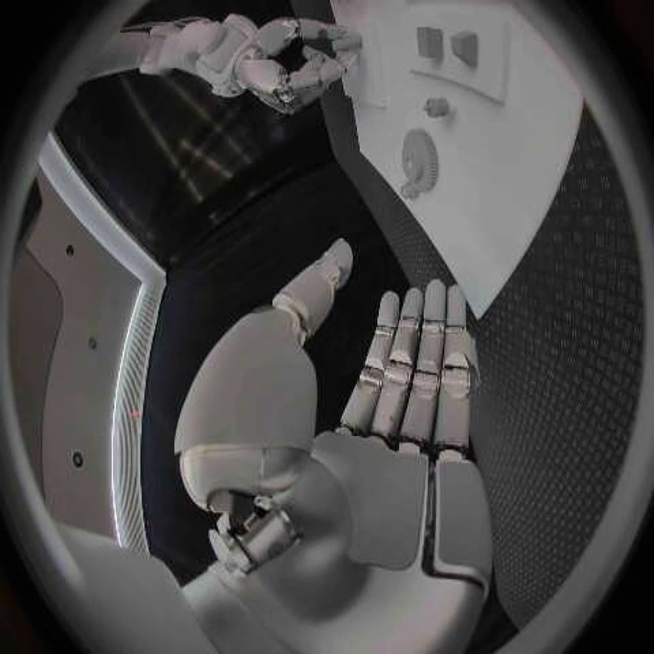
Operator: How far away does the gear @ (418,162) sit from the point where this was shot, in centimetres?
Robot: 16.6
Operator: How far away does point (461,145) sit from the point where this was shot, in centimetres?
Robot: 11.0
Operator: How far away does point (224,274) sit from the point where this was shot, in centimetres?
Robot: 120.2
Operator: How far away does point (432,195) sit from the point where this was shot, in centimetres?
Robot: 18.7
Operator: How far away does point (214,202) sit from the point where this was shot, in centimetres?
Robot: 140.0
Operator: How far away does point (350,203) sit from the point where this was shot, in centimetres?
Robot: 115.2
